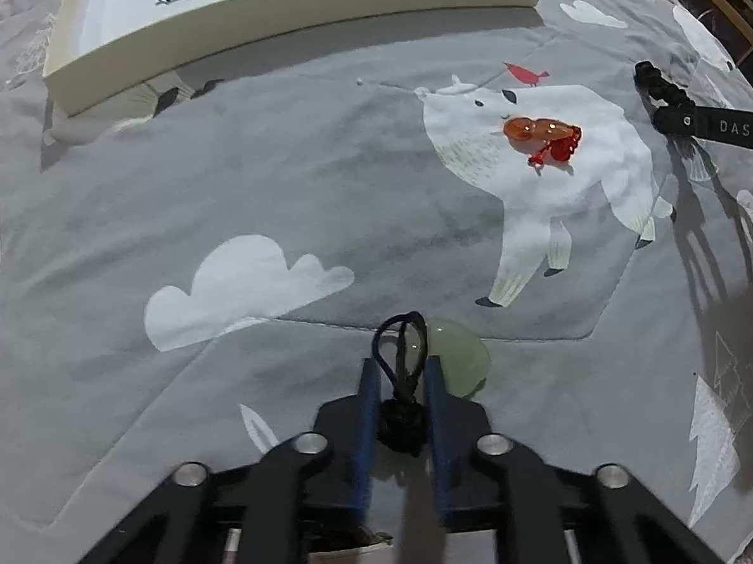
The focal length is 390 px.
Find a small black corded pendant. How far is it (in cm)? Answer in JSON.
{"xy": [402, 432], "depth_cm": 12.2}
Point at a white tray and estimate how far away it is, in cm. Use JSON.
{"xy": [163, 38], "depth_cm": 14.0}
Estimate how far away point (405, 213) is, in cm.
15.7
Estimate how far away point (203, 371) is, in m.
0.124
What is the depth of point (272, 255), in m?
0.141
